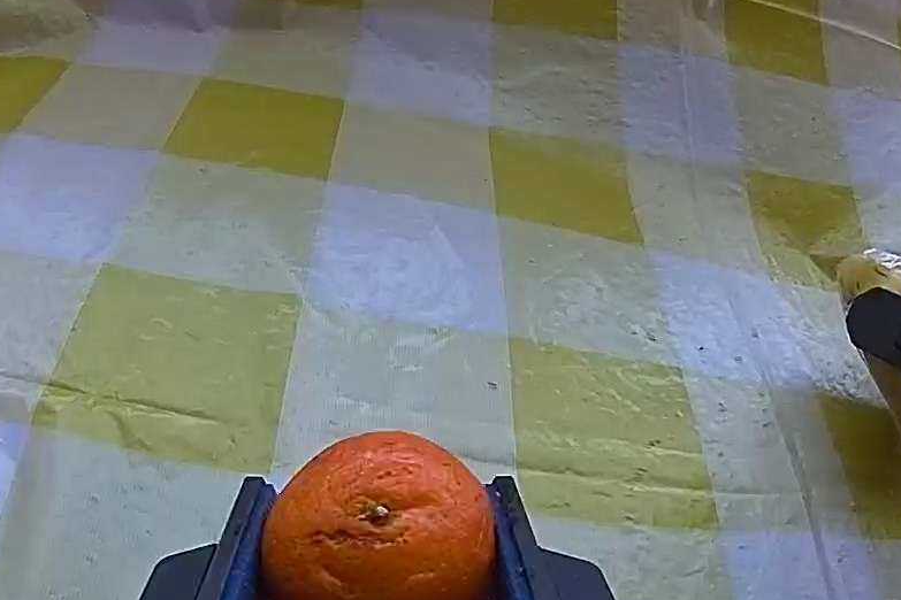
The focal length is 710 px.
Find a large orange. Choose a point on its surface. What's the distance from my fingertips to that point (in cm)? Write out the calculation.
Where the fingertips would meet: at (381, 511), depth: about 13.1 cm
Large orange: at (380, 530), depth: about 9.2 cm
Ahead = object depth - fingertip depth = 9.2 - 13.1 = -3.9 cm
Right of the fingertips: about 0.0 cm
Down from the fingertips: about -0.8 cm
Straight-line distance = sqrt(ahead^2 + right^2 + down^2) = sqrt((-3.9)^2 + 0.0^2 + (-0.8)^2) = 4.0 cm
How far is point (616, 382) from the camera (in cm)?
19.3
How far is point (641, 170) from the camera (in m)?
0.273
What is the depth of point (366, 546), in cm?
9.1
